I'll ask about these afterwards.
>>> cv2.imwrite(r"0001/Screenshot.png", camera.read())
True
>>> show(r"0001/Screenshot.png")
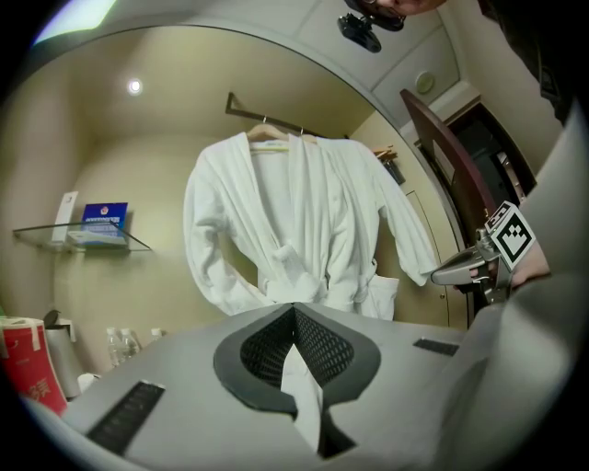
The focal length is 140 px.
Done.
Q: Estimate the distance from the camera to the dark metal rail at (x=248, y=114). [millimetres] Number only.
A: 450
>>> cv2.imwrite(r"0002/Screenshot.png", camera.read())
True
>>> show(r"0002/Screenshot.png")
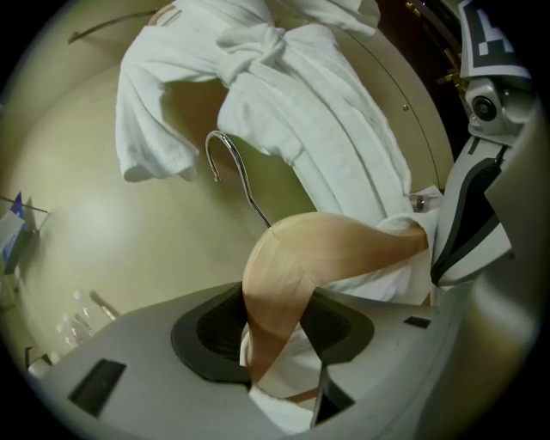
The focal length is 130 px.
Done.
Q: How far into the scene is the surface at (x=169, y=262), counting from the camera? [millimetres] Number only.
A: 263
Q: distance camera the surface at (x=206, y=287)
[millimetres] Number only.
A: 295
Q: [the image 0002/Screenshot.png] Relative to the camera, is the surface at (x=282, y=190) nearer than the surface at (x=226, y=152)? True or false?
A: False.
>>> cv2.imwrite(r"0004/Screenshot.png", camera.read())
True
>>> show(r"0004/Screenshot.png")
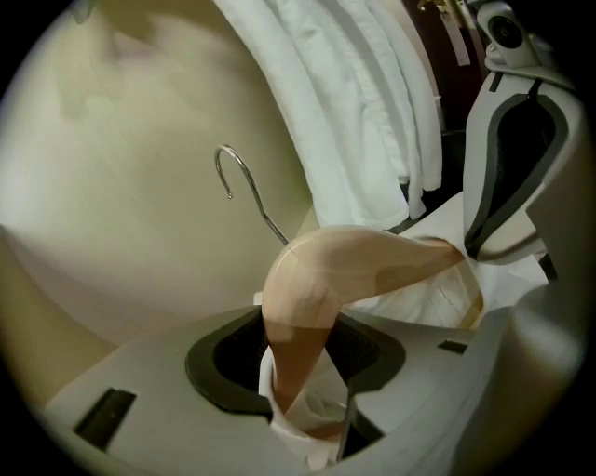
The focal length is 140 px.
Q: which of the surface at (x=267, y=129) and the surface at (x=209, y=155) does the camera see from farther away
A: surface at (x=267, y=129)
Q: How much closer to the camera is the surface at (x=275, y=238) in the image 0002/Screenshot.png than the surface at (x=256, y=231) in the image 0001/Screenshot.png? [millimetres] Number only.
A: 208
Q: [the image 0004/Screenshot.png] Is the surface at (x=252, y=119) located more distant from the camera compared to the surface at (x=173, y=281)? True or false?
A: True.
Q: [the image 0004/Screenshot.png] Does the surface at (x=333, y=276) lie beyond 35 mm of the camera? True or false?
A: True.
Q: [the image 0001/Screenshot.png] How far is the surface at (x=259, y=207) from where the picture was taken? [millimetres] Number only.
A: 307
